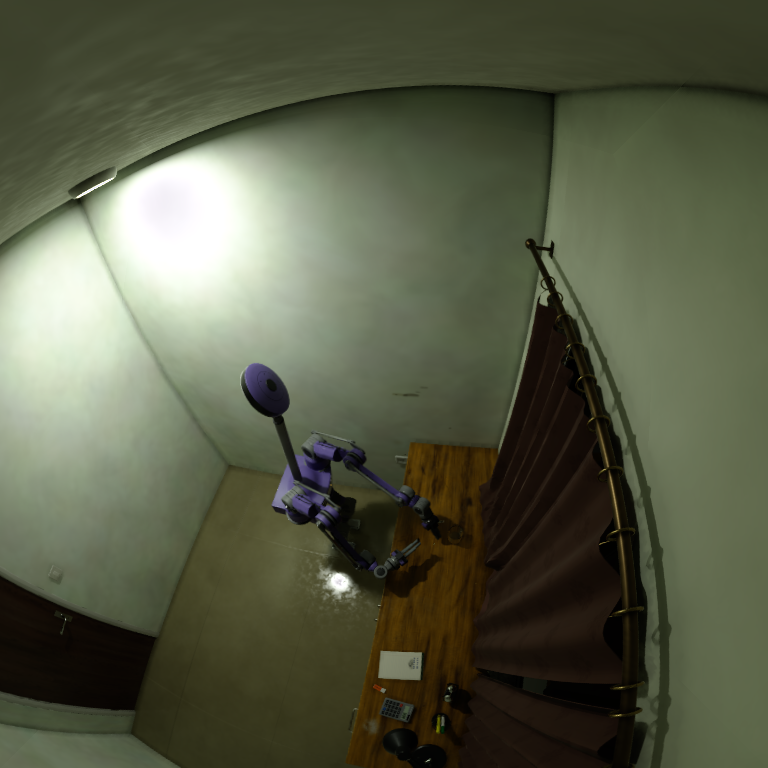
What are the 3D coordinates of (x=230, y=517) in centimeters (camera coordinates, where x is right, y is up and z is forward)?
(-137.1, -119.3, 266.2)

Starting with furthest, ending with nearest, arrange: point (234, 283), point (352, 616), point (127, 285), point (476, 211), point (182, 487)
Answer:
point (182, 487)
point (352, 616)
point (127, 285)
point (234, 283)
point (476, 211)

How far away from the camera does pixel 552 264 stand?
1.034 metres

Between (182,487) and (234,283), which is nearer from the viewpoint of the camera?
(234,283)

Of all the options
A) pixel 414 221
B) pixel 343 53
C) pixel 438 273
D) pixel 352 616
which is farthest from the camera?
pixel 352 616

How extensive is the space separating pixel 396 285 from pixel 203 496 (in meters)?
2.551

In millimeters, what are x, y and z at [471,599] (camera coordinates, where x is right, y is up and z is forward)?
(443, -1092, 1442)

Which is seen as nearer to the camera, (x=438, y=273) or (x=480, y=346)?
(x=438, y=273)

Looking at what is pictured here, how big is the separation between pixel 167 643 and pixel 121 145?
3.187 meters

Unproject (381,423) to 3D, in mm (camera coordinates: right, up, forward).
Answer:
(-16, -246, 2109)

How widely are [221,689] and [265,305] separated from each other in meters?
2.714

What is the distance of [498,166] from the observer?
0.970 metres

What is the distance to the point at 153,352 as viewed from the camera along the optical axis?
6.742ft

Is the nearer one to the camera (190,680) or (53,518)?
(53,518)

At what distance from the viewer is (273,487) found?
2.871m

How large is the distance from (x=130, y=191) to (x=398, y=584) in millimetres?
2458

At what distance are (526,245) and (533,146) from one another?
14.48 inches

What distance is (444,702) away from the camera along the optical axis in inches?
42.08

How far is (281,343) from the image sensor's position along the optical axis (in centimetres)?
177.3

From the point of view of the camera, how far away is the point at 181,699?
1.449 m

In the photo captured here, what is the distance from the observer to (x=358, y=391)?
193.4cm

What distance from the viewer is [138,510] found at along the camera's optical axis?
189.4 cm

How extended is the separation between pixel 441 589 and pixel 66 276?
2.690 m
